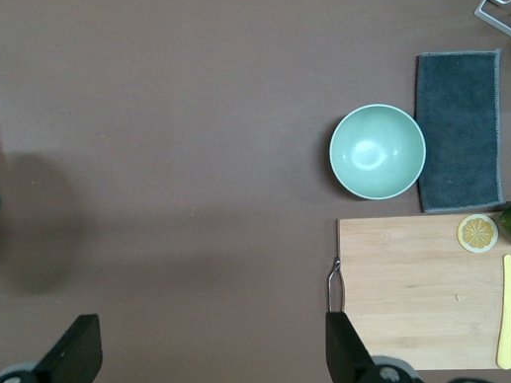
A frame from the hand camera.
[request] So between the mint-green bowl @ (x=377, y=146) and the slice, which one is the smaller item in reality?
[reply] The slice
[request] To get to the slice, what vertical direction in the photo does the mint-green bowl @ (x=377, y=146) need to move in?
[reply] Down
[request] in this photo, which way does the slice have to slide to end up at the mint-green bowl @ (x=377, y=146): right or left?
[reply] Left
[request] The slice is the goal: which vertical direction on screen gets the cutting board @ (x=425, y=296) there?
[reply] Up
